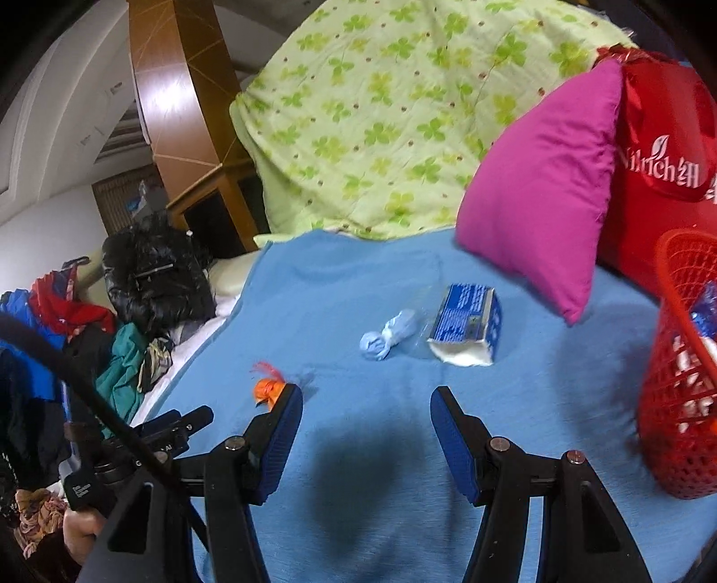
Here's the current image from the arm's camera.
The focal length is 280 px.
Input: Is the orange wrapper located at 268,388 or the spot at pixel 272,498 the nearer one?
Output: The spot at pixel 272,498
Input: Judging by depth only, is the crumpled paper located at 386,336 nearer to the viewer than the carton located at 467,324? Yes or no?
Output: No
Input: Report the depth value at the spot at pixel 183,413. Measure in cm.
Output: 36.8 cm
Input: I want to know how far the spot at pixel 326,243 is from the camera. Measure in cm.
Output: 71.4 cm
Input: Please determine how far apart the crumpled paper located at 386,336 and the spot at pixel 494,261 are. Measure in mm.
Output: 232 mm
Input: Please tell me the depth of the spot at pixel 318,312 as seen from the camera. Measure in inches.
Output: 19.7 in
